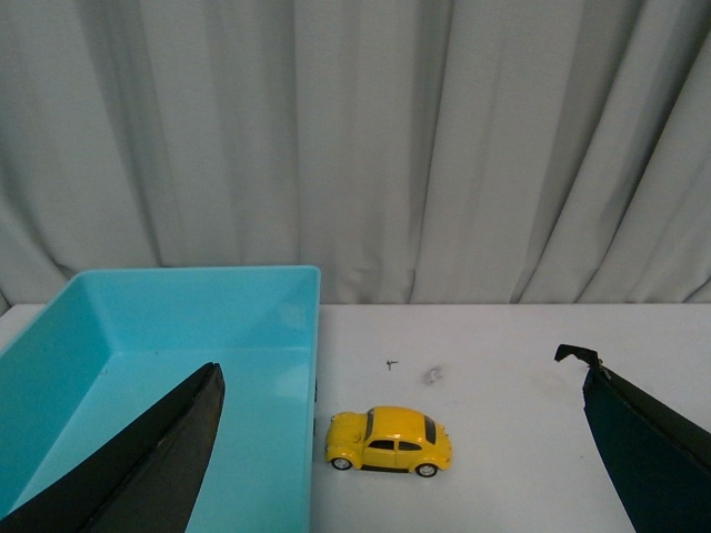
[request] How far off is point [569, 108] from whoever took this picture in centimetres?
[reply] Roughly 43.2 cm from the viewpoint.
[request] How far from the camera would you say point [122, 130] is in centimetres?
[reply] That's 42.2 cm.
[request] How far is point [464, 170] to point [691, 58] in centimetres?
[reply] Approximately 22.6 cm.
